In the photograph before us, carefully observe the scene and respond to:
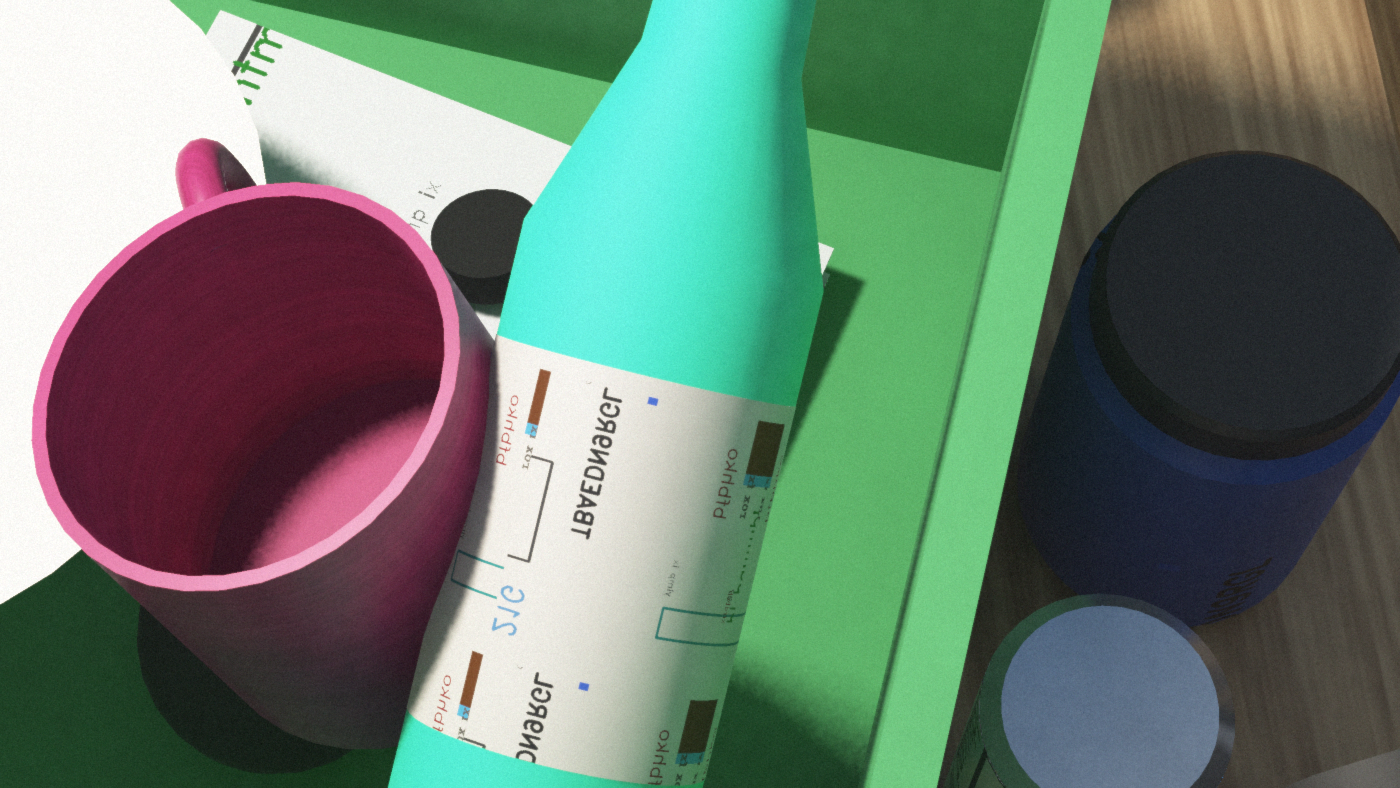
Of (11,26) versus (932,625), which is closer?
(932,625)

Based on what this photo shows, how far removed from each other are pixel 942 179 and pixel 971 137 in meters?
0.02

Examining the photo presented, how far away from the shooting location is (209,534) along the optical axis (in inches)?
25.09

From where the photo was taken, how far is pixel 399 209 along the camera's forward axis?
773mm

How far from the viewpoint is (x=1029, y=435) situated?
0.74 m

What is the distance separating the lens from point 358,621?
1.838ft

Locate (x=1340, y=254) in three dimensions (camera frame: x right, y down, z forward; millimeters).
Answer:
(142, -31, 655)

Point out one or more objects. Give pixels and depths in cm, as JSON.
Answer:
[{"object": "jar", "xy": [1212, 384], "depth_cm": 64.2}, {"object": "cap", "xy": [480, 242], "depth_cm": 75.3}]

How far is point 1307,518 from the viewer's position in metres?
0.69

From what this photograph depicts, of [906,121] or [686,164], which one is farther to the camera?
[906,121]

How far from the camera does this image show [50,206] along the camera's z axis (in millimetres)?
679

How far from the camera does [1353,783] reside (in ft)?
1.87

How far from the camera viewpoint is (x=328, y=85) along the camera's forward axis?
0.79 m

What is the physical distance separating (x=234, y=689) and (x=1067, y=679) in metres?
0.17

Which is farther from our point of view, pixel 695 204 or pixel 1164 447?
pixel 1164 447

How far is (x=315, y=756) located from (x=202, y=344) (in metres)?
0.13

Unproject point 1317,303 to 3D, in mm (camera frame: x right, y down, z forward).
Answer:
(136, -20, 650)

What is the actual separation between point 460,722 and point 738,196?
112 mm
